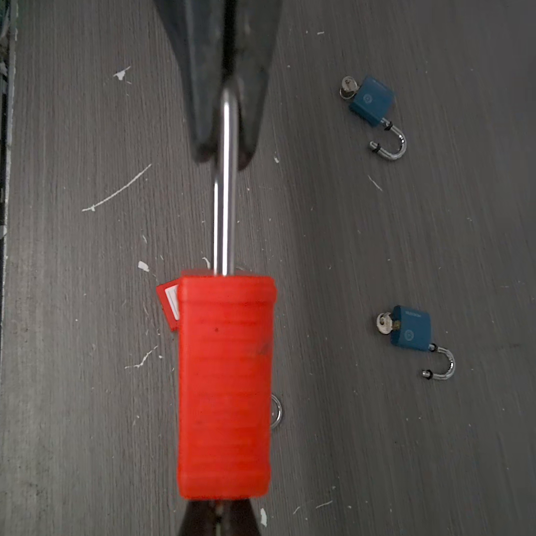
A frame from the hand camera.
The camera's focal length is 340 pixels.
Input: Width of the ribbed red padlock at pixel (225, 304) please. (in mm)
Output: It measures about 19 mm.
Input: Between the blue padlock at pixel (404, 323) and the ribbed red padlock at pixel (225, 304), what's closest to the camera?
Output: Should be the ribbed red padlock.
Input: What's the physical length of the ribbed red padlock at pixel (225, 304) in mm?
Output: About 44 mm.
